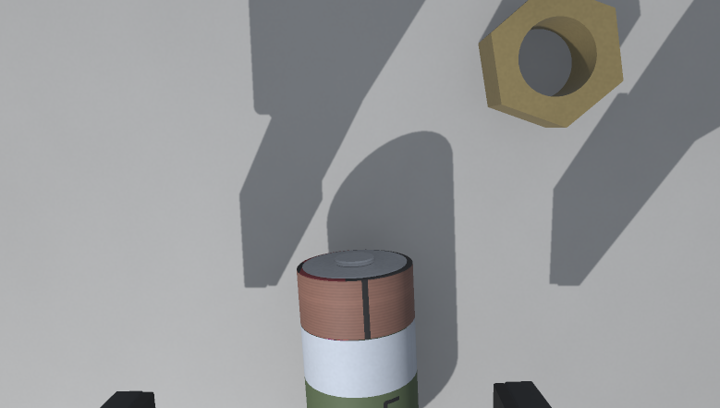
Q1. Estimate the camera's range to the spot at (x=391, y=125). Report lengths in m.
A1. Roughly 0.122 metres from the viewpoint.

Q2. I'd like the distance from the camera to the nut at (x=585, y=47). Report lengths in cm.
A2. The camera is 11.0 centimetres from the nut at (x=585, y=47).

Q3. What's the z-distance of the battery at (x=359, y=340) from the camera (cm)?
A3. 10.3 centimetres or so.

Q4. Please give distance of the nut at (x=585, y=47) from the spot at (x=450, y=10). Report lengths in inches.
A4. Estimated: 1.2 inches.

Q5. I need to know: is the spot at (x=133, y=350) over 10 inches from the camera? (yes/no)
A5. No

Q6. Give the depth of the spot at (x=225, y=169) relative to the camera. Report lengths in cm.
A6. 12.5 centimetres from the camera.

